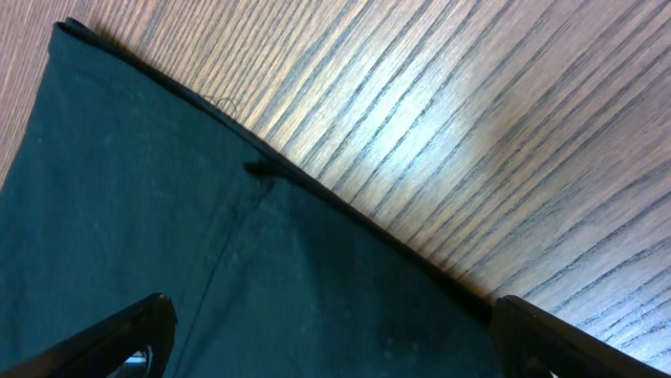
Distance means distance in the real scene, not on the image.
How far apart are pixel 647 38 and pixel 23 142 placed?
332mm

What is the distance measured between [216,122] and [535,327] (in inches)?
6.18

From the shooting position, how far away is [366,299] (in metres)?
0.159

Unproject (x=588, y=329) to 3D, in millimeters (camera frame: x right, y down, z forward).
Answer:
(99, 55, 131)

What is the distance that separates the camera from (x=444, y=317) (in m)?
0.148

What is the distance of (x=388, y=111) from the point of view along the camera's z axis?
0.144 meters

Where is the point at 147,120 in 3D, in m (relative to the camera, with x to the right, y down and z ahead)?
(-0.103, -0.037, 0.188)

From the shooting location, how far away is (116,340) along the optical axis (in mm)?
71

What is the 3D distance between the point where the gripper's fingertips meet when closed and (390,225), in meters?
0.065

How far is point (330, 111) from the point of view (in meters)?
0.153

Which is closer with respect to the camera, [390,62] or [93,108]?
[390,62]

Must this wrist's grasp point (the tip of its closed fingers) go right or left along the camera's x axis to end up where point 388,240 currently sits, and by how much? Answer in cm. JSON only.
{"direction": "right", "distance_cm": 2.5}

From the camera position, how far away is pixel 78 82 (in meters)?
0.200

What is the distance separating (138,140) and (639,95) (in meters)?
0.228

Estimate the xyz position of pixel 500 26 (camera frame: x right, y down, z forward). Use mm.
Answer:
(62, -60, 125)

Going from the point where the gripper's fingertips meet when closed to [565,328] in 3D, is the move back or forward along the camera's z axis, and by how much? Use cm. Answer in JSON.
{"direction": "back", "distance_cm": 2.4}

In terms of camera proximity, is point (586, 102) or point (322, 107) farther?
point (322, 107)

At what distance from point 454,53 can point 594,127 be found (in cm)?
5.7

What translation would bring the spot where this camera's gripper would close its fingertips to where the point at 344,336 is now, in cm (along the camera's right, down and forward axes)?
(0.6, 3.8, 7.1)

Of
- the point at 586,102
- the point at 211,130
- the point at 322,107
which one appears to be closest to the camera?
the point at 586,102

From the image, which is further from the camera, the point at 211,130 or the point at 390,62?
the point at 211,130

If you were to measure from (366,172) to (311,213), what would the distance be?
3.3cm

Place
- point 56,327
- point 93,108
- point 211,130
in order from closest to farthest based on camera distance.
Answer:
point 211,130
point 93,108
point 56,327

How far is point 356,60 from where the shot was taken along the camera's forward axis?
0.145 meters

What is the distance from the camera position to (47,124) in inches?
8.46

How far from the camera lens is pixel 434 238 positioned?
0.146 m
